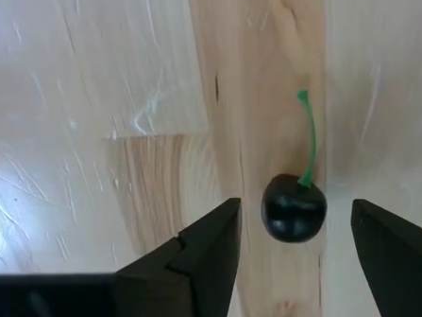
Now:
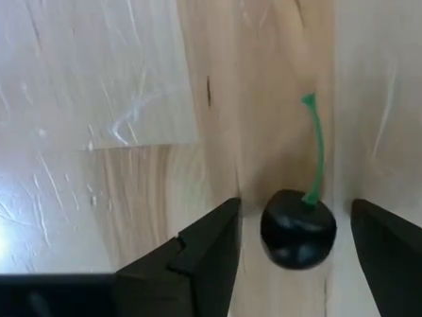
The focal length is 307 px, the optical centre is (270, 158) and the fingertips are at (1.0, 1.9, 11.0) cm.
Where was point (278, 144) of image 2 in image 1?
[277, 133]
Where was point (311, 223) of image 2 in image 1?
[305, 202]
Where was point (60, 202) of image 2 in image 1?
[87, 185]
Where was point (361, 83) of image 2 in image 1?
[349, 80]
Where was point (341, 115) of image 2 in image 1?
[332, 108]
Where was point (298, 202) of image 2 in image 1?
[294, 185]
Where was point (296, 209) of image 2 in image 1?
[292, 190]
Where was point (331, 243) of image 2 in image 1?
[323, 219]
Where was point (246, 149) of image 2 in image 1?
[250, 138]
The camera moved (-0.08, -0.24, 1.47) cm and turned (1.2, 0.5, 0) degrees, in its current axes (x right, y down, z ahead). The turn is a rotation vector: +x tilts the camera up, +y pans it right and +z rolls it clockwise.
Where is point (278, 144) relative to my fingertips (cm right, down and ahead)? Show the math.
In image 1: (277, 133)
Lens distortion: small
Corrected for the turn = (277, 133) rotated by (-1.2, -0.5, 0) degrees = (274, 139)
Disparity in y = 139 - 144 = -5 px, too small to triangulate
Depth ≈ 10.1 cm
Right of the camera = (x - centre x) × depth / focal length = (278 - 270) × 10.1 / 307 = 0.3 cm
Down from the camera = (y - centre y) × depth / focal length = (144 - 158) × 10.1 / 307 = -0.5 cm
Offset = (right, down, depth) - fingertips = (0.3, -0.5, 10.1) - (1.0, 1.9, 11.0) = (-0.7, -2.4, -0.9) cm
Between the fingers? no
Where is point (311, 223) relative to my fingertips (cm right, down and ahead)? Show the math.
In image 1: (305, 202)
Lens distortion: small, but the point shifts too little to triangulate reliably
Depth ≈ 9.6 cm
Right of the camera = (x - centre x) × depth / focal length = (311 - 270) × 9.6 / 307 = 1.3 cm
Down from the camera = (y - centre y) × depth / focal length = (223 - 158) × 9.6 / 307 = 2.0 cm
Offset = (right, down, depth) - fingertips = (1.3, 2.0, 9.6) - (1.0, 1.9, 11.0) = (0.3, 0.1, -1.4) cm
Between the fingers? yes
